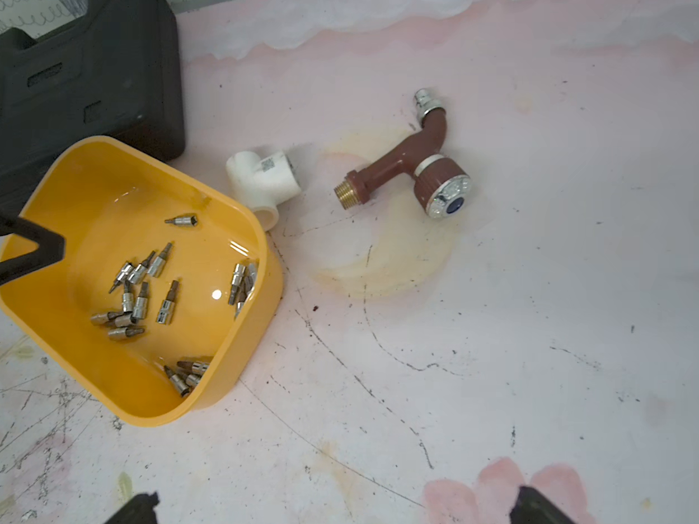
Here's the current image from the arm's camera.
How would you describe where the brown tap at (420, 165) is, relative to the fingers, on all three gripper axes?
0.066 metres right, 0.043 metres up, 0.234 metres forward
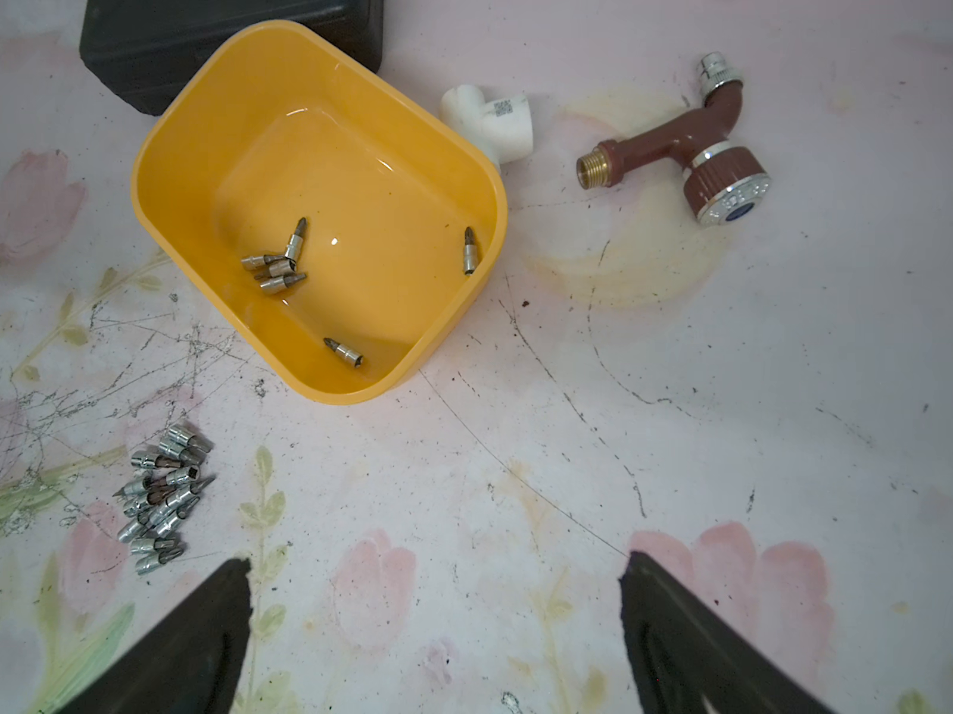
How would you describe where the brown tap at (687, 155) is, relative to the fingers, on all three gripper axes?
0.157 metres right, 0.077 metres up, 0.211 metres forward
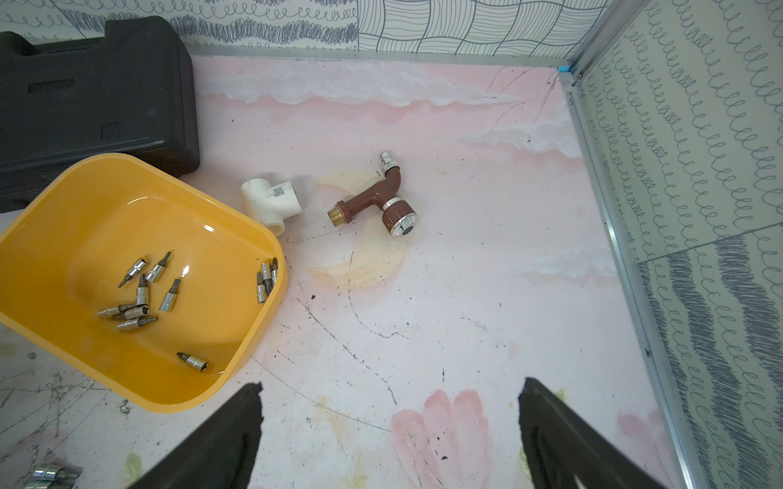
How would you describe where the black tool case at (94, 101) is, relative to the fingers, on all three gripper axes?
0.320 metres left, 0.080 metres up, 0.260 metres forward
